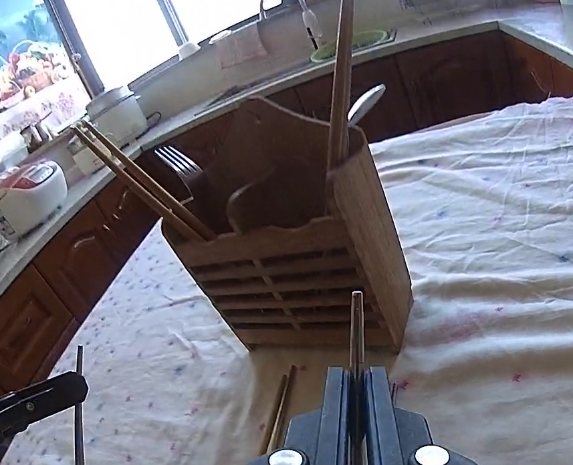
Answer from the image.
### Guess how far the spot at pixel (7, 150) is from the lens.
158 cm.

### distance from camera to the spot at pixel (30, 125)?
171 cm.

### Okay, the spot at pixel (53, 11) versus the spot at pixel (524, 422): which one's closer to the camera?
The spot at pixel (524, 422).

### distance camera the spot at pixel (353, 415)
10 cm.

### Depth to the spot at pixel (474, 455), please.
18 cm.

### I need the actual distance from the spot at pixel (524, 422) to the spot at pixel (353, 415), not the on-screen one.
15 cm.

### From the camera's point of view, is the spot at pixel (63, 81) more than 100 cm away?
Yep.

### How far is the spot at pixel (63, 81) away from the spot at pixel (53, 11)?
52 cm.

